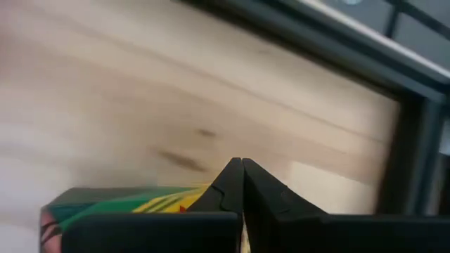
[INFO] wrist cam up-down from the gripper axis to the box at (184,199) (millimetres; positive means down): +6
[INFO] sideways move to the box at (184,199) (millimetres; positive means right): -27
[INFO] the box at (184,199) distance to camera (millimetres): 96
